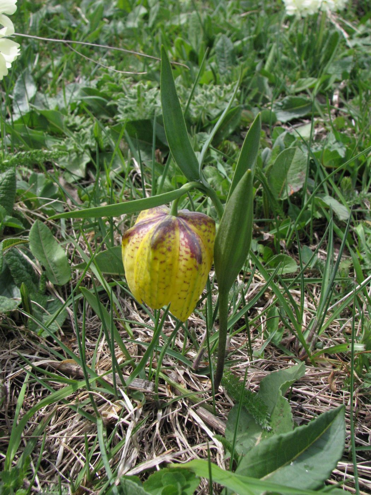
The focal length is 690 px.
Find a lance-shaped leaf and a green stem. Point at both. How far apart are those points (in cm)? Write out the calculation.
Lance-shaped leaf: pixel (126, 206), depth ≈ 22.5 cm
Green stem: pixel (221, 337), depth ≈ 26.8 cm
Difference across the image ≈ 5.9 cm
Depth difference = 26.8 − 22.5 = 4.3 cm
Straight-line distance = √(difference across the image² + depth difference²) = √(5.9² + 4.3²) = 7.3 cm
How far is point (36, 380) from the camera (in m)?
0.300
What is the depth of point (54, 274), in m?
0.341
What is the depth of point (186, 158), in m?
0.247
